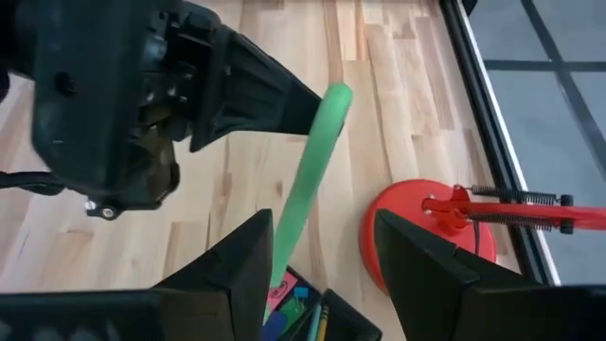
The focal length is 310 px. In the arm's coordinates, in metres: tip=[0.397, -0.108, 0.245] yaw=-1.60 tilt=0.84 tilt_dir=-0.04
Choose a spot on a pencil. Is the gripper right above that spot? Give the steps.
Pencil: pixel (323, 326)
Spot straight below the gripper: (309, 293)
Error right in the image ≈ 0.013 m
Error up in the image ≈ -0.033 m
Image right, in the arm's axes = (cos(yaw), sin(yaw)) = (cos(-1.60), sin(-1.60)) = (-0.029, -1.000)
Image up, in the arm's axes = (-sin(yaw), cos(yaw)) = (1.000, -0.029)
Move = error right × image right + error up × image up = 0.013 × (-0.029, -1.000) + (-0.033) × (1.000, -0.029) = (-0.033, -0.012) m
New position = tip + move = (0.397, -0.108) + (-0.033, -0.012) = (0.364, -0.120) m
Length of the move = √((-0.033)² + (-0.012)²) = 0.035 m
Lined up (within 0.02 m)? 0.035 ≥ 0.02, so no
